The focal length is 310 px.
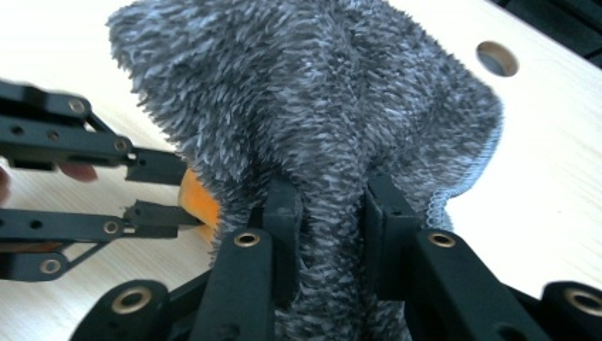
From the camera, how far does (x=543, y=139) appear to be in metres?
0.30

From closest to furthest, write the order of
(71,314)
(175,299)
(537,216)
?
(175,299) < (71,314) < (537,216)

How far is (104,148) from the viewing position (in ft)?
0.45

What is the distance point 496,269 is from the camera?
0.773 ft

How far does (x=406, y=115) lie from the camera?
0.10 meters

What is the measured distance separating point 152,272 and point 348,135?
0.560 ft

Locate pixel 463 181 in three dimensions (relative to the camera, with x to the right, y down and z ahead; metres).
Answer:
(0.059, 0.004, 0.111)

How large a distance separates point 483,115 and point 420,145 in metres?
0.03

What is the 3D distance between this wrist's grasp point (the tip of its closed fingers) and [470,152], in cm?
5.5

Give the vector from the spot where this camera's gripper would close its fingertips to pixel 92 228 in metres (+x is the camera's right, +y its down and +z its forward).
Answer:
(-0.092, 0.017, 0.010)

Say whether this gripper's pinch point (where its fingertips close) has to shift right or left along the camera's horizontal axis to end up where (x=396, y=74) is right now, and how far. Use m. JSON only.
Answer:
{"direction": "right", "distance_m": 0.021}

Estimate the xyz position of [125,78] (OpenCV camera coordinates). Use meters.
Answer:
(-0.139, -0.073, 0.244)

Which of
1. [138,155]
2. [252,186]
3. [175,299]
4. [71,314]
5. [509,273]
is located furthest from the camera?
[509,273]

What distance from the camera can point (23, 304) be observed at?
0.18 meters

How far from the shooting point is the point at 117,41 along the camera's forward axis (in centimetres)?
6.9

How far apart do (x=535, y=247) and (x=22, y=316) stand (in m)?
0.36

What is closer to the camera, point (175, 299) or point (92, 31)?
point (175, 299)

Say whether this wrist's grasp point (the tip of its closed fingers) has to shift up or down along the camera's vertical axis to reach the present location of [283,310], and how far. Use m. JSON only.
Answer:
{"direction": "down", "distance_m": 0.031}

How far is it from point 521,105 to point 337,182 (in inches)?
12.65

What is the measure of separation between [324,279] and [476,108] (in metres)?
0.08

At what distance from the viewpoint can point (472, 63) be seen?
12.70 inches

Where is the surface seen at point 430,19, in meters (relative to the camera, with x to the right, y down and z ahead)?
(0.144, -0.167, 0.339)

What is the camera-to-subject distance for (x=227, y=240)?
6.9 centimetres

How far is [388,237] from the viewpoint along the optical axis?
0.07 m

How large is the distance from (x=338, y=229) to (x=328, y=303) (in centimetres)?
2.0

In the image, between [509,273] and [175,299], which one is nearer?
[175,299]

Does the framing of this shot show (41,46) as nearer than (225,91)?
No
